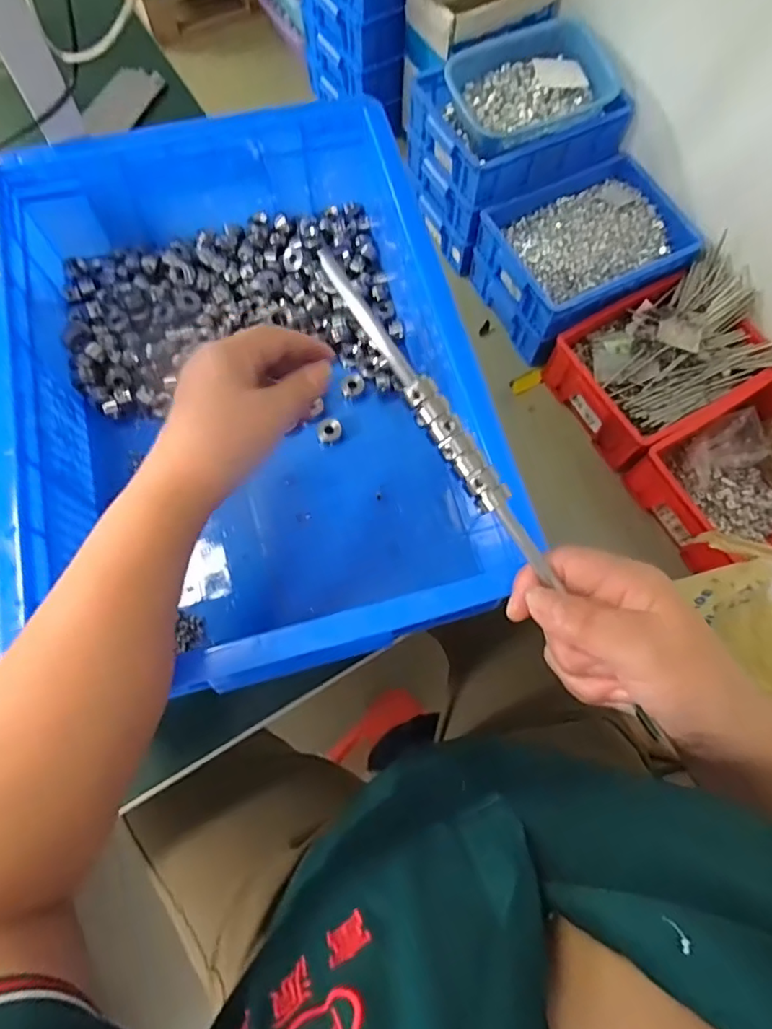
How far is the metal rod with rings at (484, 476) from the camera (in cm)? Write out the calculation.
Endpoints: (323, 247), (651, 742)
Actual size ≈ 30.6 cm
Size in the image = √((651 - 323)² + (742 - 247)²) = 594 px
Focal length ≈ 570 px
Distance from the camera = focal length × actual size / size in the image = 570 × 30.6 / 594 = 29.4 cm
